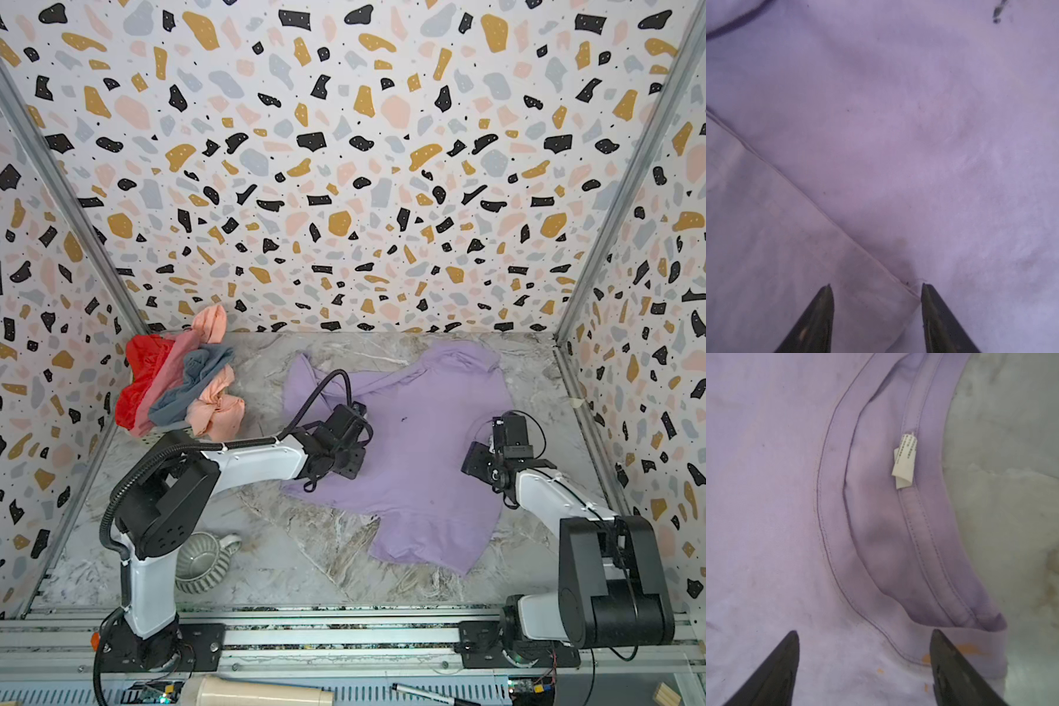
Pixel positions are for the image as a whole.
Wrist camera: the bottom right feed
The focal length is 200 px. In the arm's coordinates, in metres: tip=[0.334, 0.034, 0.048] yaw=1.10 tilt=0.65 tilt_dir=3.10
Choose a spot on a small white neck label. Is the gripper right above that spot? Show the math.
Small white neck label: at (904, 463)
Going straight down, the gripper lands at: (876, 620)
Error right in the image ≈ 0.019 m
Error up in the image ≈ 0.092 m
Image right, in the arm's axes = (cos(yaw), sin(yaw)) = (cos(1.10), sin(1.10)) = (0.454, 0.891)
Image up, in the arm's axes = (-sin(yaw), cos(yaw)) = (-0.891, 0.454)
Move = error right × image right + error up × image up = 0.019 × (0.454, 0.891) + 0.092 × (-0.891, 0.454) = (-0.073, 0.059) m
Target = tip + move = (0.334, 0.034) + (-0.073, 0.059) = (0.261, 0.093) m
Length of the move = √((-0.073)² + 0.059²) = 0.094 m
Lined up (within 0.02 m)? 0.094 ≥ 0.02, so no
